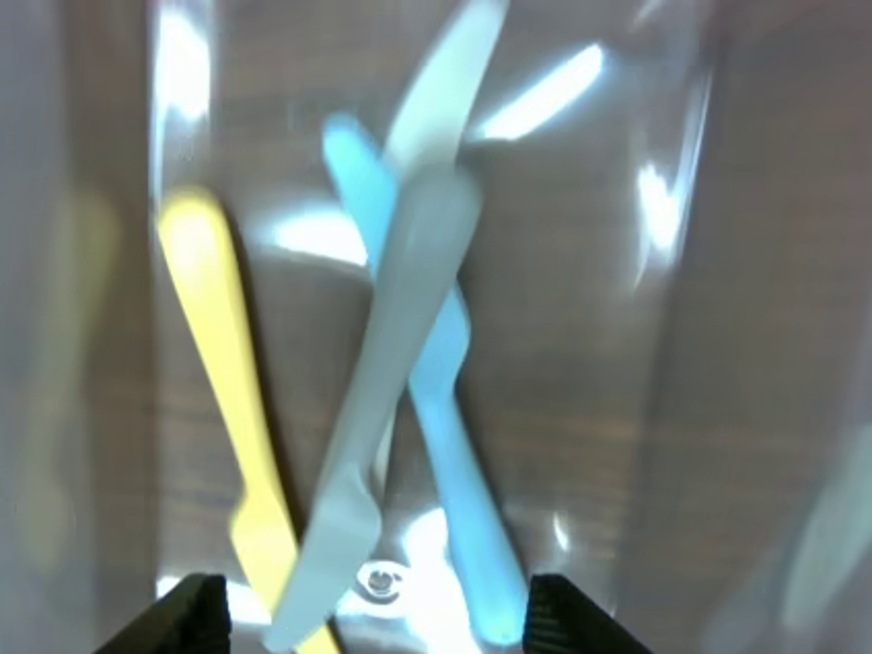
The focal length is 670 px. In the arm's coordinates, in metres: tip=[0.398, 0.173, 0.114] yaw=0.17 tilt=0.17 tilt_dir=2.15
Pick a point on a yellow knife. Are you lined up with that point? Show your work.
Yellow knife: pixel (194, 237)
Spot straight below the gripper: (390, 394)
Offset right in the image ≈ -0.058 m
Offset up in the image ≈ 0.044 m
Image right, in the arm's axes = (cos(yaw), sin(yaw)) = (cos(0.17), sin(0.17)) = (0.986, 0.169)
Image up, in the arm's axes = (-sin(yaw), cos(yaw)) = (-0.169, 0.986)
Move = offset right · image right + offset up · image up = -0.058 · (0.986, 0.169) + 0.044 · (-0.169, 0.986) = (-0.065, 0.034) m
New position = tip + move = (0.398, 0.173) + (-0.065, 0.034) = (0.333, 0.207) m
Distance to move = √((-0.065)² + 0.034²) = 0.073 m
Lined up (within 0.02 m)? 0.073 ≥ 0.02, so no
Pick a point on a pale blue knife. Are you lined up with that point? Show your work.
Pale blue knife: pixel (490, 576)
Spot straight below the gripper: (390, 394)
Offset right in the image ≈ 0.033 m
Offset up in the image ≈ -0.061 m
Image right, in the arm's axes = (cos(yaw), sin(yaw)) = (cos(0.17), sin(0.17)) = (0.986, 0.169)
Image up, in the arm's axes = (-sin(yaw), cos(yaw)) = (-0.169, 0.986)
Move = offset right · image right + offset up · image up = 0.033 · (0.986, 0.169) + (-0.061) · (-0.169, 0.986) = (0.043, -0.055) m
New position = tip + move = (0.398, 0.173) + (0.043, -0.055) = (0.441, 0.118) m
Distance to move = √(0.043² + (-0.055)²) = 0.070 m
Lined up (within 0.02 m)? 0.070 ≥ 0.02, so no
